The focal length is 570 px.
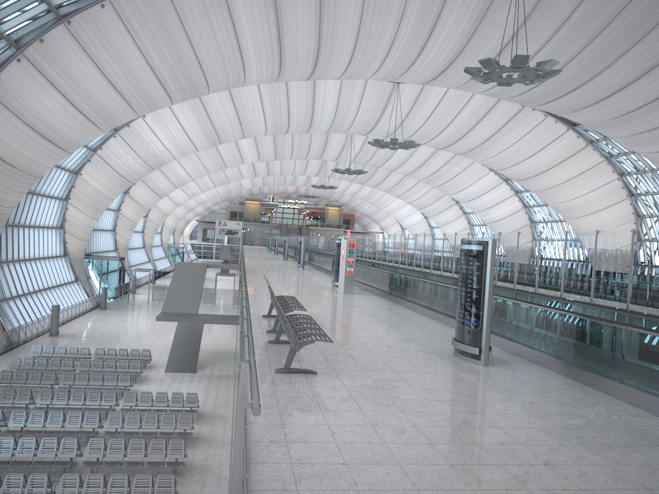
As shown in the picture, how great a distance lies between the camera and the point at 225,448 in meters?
17.9

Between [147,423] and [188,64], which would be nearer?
[147,423]

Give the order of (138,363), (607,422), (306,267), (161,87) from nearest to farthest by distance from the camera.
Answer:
(607,422)
(138,363)
(161,87)
(306,267)

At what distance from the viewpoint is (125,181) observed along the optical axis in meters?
47.3

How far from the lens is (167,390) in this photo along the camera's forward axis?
24.0 meters

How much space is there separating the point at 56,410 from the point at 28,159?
1579 centimetres

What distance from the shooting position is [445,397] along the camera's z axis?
646cm

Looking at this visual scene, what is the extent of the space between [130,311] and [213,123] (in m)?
16.7

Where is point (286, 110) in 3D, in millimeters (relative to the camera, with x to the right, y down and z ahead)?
(-3458, -10997, 46112)

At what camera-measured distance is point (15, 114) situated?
26.1 m

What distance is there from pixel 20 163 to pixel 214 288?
26.3 meters

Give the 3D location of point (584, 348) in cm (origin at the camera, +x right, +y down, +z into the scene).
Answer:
(350, 139, 784)

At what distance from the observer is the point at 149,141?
1757 inches

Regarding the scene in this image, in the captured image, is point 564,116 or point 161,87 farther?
point 564,116

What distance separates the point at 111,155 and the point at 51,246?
8188 mm

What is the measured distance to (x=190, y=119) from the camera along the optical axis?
44.3 meters

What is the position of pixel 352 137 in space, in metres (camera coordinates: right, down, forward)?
(2.63, -12.20, 63.85)

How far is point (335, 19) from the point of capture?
1079 inches

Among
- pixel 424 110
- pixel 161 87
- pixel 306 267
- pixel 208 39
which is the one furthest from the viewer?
pixel 424 110

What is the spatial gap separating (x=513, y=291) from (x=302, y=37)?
66.4ft

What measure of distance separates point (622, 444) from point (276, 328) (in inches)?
241

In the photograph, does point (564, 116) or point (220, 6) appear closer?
point (220, 6)

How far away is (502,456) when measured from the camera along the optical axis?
471 centimetres
